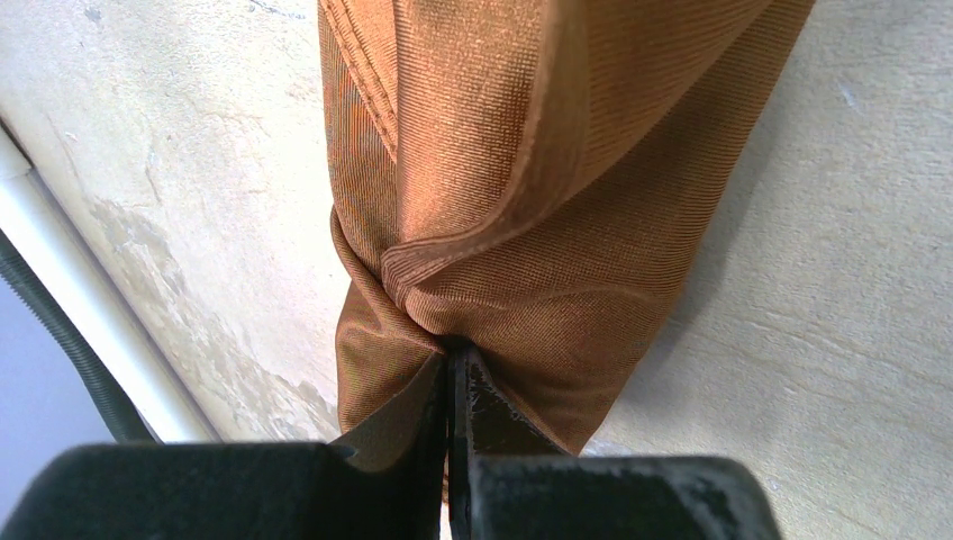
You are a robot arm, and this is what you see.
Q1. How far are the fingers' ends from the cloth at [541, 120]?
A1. approximately 8.9 centimetres

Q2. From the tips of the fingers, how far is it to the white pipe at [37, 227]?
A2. approximately 29.9 centimetres

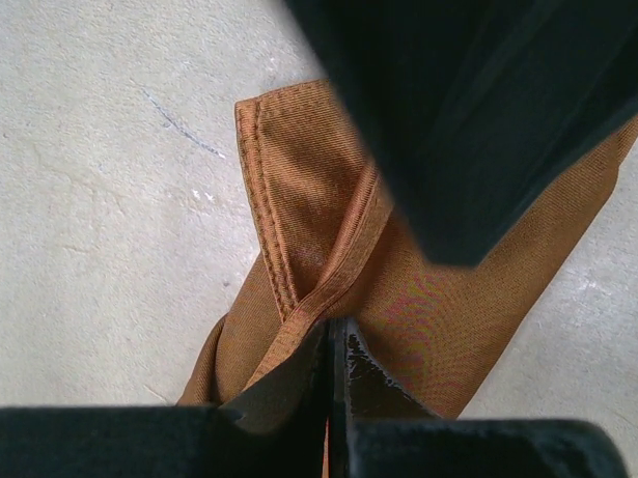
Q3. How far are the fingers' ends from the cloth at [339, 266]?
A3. approximately 2.4 centimetres

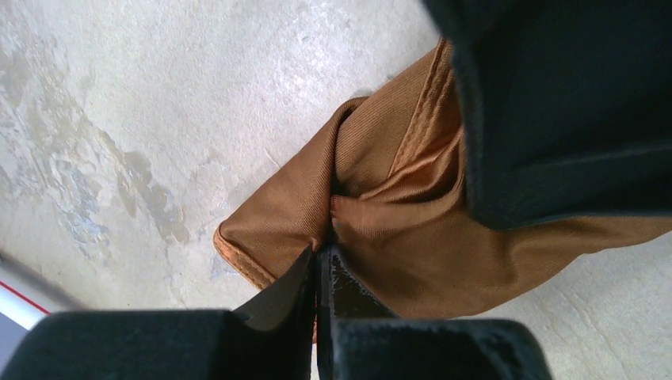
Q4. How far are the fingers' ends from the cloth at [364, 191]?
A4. approximately 3.6 centimetres

